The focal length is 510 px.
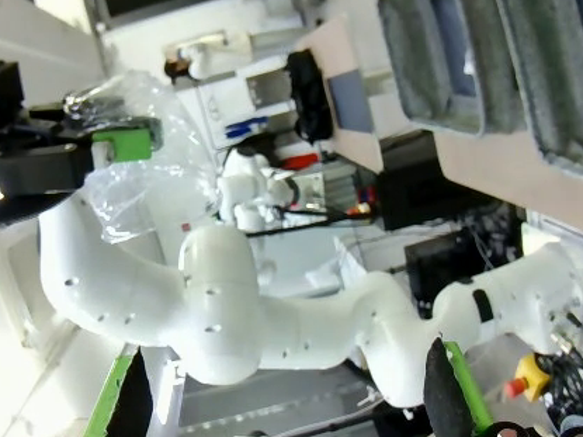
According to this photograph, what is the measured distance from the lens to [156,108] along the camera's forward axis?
34.3 centimetres

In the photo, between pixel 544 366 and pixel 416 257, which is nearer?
pixel 544 366

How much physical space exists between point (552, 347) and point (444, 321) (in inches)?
9.64

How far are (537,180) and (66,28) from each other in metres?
5.157

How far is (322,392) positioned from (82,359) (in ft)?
7.480

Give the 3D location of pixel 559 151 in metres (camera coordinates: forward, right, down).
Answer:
(0.485, 0.280, -0.070)

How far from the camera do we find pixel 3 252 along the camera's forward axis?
2.454m

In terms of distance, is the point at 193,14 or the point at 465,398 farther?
the point at 193,14

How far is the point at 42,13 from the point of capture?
3.989 m

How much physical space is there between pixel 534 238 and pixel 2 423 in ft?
7.354

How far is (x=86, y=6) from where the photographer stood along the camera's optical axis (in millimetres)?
5374

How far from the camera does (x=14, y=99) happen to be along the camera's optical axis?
1.093 ft

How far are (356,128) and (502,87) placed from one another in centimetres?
153.0

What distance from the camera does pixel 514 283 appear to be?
0.814 metres

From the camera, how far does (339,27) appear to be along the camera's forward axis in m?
1.917

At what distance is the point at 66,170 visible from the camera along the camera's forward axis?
295 millimetres

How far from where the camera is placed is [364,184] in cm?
204.9

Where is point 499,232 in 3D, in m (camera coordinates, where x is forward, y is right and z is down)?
(2.619, 1.115, 0.072)

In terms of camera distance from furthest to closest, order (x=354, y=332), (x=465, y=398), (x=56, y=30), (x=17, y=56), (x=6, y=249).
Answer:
(x=56, y=30) > (x=17, y=56) > (x=6, y=249) > (x=354, y=332) > (x=465, y=398)

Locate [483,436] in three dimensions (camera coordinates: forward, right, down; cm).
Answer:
(9.6, 4.1, 4.5)

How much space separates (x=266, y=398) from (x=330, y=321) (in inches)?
160.09

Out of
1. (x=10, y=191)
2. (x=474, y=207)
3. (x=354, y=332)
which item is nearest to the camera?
(x=10, y=191)

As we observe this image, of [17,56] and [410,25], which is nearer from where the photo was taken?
[410,25]
